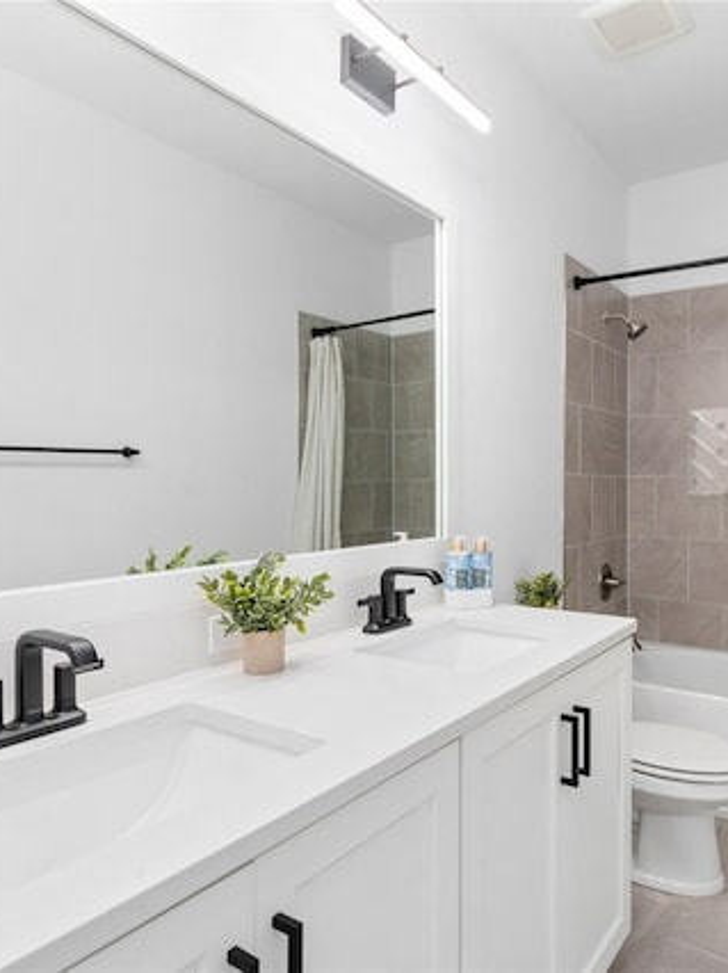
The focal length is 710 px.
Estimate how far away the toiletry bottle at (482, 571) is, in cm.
186.1
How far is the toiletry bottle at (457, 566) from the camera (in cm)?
184.7
